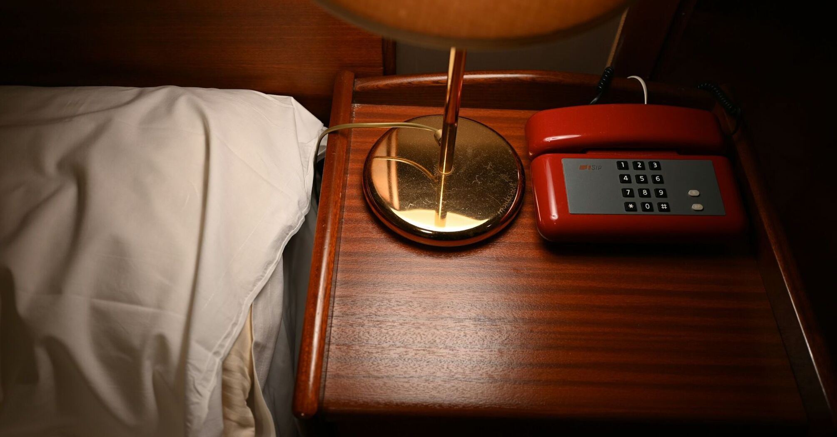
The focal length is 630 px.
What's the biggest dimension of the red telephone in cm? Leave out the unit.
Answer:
20.5
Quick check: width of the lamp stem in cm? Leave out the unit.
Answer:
1.2
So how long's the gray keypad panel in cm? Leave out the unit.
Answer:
15.1
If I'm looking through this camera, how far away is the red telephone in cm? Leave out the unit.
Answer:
62.8
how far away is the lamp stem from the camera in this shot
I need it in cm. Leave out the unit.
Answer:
56.5
